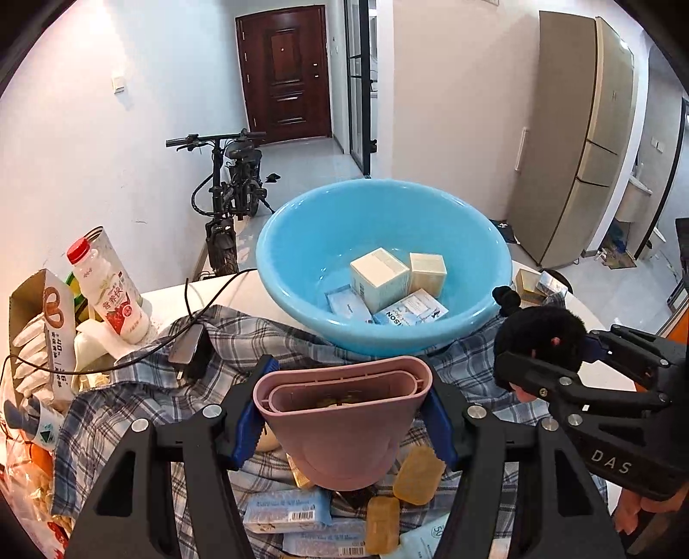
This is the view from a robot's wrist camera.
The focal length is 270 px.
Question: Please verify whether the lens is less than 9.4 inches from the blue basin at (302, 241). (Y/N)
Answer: N

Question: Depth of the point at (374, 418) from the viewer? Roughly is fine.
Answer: Around 3 inches

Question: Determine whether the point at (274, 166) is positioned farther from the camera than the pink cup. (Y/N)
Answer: Y

